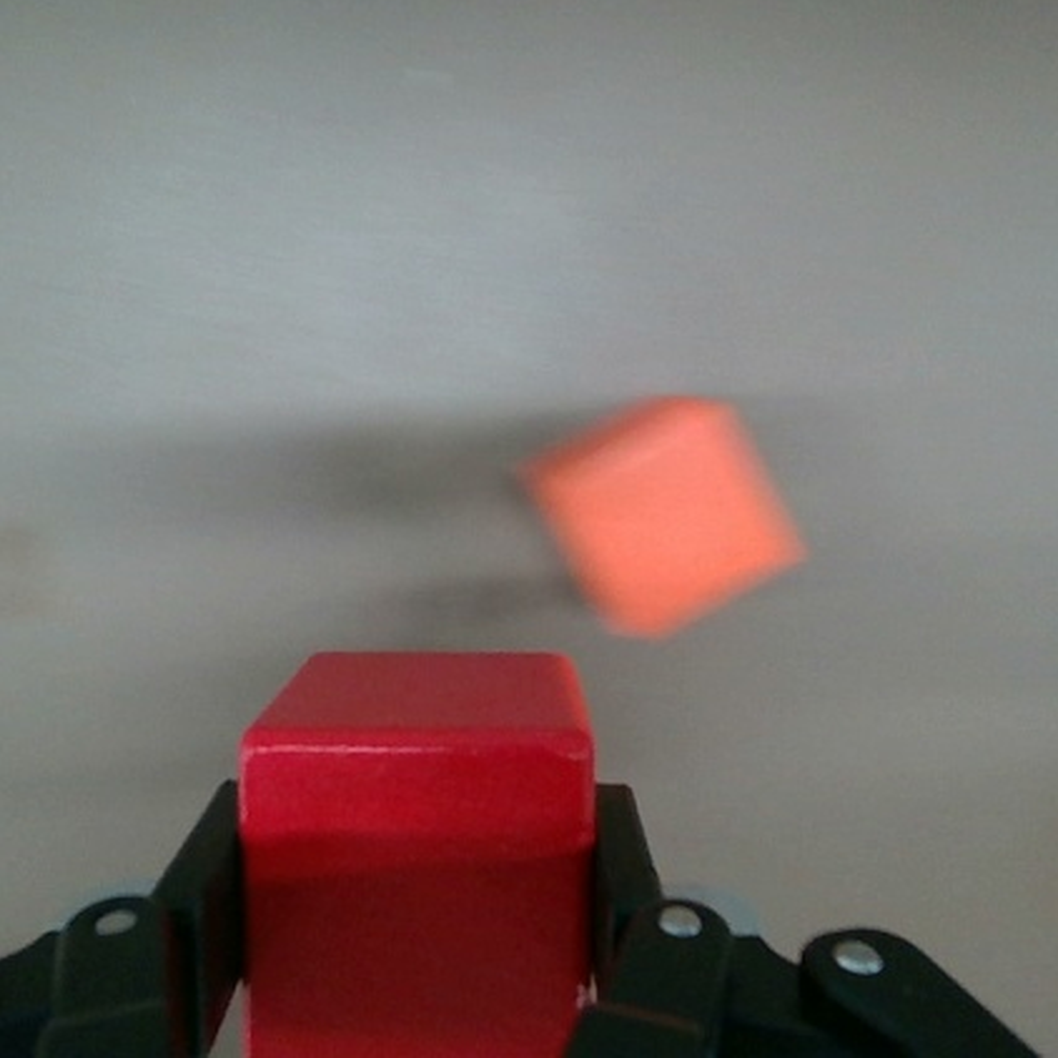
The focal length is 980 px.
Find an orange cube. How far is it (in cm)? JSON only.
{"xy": [668, 520], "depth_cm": 26.7}
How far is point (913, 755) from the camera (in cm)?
33.2
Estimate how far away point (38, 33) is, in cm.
28.1
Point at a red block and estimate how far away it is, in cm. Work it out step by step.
Position in the image: (417, 783)
Edges: (244, 854), (590, 854)
Size in pixels = 590 - 244 = 346 px
Real size ≈ 4.8 cm
Depth = focal length · real size / size in pixels = 980 · 4.8 / 346 = 13.6 cm
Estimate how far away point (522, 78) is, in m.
0.295
